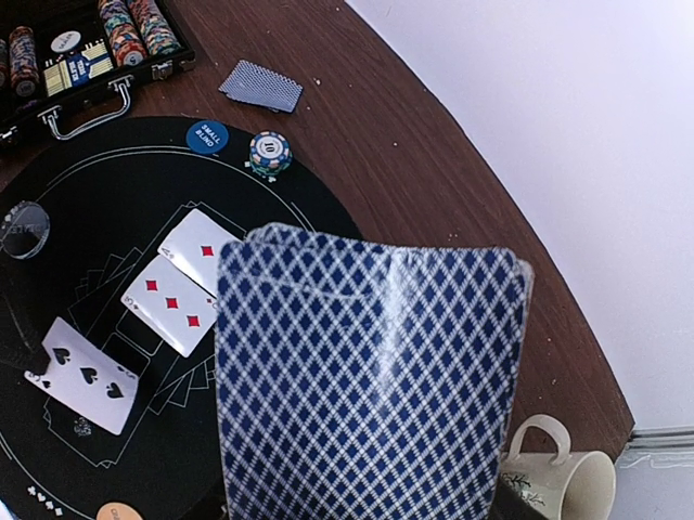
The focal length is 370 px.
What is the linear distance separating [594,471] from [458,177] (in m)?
0.403

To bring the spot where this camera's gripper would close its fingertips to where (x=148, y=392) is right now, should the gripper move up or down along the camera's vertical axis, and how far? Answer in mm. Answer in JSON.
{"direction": "down", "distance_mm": 66}

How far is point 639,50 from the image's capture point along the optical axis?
28.1 centimetres

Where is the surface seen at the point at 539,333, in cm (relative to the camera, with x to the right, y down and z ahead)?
(25.4, 10.3, 44.7)

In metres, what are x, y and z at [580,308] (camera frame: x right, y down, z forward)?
(0.359, 0.080, 0.497)

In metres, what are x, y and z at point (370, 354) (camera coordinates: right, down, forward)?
(0.003, 0.017, 0.063)

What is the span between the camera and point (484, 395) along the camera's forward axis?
61mm

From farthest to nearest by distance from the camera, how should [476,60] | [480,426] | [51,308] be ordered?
[476,60] → [51,308] → [480,426]

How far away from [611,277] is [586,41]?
323 mm

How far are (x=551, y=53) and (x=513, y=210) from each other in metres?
0.234

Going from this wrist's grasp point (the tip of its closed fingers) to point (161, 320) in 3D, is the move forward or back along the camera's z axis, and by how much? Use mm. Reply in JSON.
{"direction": "forward", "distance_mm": 211}

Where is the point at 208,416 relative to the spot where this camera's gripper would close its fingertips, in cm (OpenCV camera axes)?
(-12.9, 8.7, 19.8)

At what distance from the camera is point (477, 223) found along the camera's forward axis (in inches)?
18.58

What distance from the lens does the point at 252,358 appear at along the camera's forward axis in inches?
2.38

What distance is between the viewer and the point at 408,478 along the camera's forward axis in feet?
0.199

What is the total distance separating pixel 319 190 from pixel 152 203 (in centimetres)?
18.3

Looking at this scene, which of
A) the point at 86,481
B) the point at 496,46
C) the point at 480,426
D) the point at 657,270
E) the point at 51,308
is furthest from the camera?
the point at 496,46

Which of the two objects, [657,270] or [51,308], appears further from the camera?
[657,270]

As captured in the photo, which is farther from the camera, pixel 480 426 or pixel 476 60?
pixel 476 60

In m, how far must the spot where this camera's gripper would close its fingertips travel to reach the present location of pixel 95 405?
0.225

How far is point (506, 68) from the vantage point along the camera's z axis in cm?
43.4

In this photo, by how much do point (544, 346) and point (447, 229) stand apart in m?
0.212

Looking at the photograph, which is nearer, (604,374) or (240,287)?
(240,287)

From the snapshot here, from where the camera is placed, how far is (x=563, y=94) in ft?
1.278

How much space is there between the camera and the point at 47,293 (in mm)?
269

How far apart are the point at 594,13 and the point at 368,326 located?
0.476 meters

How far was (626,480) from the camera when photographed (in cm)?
41.8
